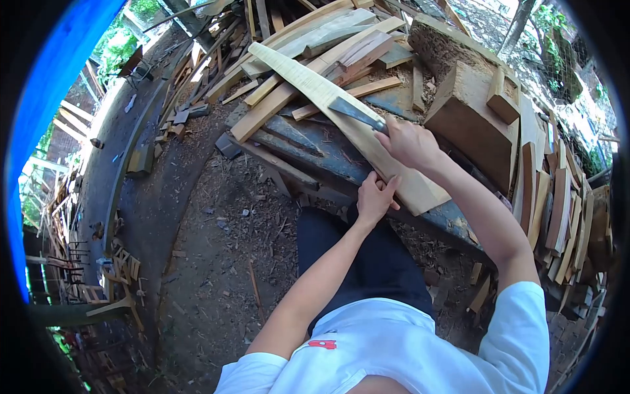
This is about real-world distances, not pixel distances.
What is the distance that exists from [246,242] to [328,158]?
879 mm

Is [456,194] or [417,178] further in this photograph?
[417,178]

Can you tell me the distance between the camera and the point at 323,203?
3.533ft

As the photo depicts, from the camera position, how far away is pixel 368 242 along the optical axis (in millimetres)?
523

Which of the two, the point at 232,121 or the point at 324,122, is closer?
the point at 324,122

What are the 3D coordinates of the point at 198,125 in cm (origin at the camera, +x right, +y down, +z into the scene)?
(-88.4, -53.9, 128.4)

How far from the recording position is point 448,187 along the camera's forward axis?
256 millimetres

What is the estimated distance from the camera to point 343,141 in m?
0.471

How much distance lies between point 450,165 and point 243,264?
3.829 feet

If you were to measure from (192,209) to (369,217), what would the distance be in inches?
48.30

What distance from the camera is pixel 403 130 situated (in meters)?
0.313

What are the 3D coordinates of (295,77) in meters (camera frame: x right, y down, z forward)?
(-0.049, -0.300, 0.445)

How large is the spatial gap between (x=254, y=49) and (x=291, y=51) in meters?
0.115

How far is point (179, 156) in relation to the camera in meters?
1.268

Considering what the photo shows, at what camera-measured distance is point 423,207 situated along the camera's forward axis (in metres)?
0.391

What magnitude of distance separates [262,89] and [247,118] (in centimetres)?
8.8

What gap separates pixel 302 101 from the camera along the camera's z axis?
0.495 m

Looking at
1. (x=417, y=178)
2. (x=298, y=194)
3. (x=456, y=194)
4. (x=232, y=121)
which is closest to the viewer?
(x=456, y=194)

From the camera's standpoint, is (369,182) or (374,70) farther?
(374,70)

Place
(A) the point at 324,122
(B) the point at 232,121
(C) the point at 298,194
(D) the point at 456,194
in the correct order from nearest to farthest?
1. (D) the point at 456,194
2. (A) the point at 324,122
3. (B) the point at 232,121
4. (C) the point at 298,194

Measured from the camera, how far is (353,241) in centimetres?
35.4

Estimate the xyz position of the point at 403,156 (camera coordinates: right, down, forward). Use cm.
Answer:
(15.0, -6.8, 31.6)

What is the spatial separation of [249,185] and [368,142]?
92.2 centimetres
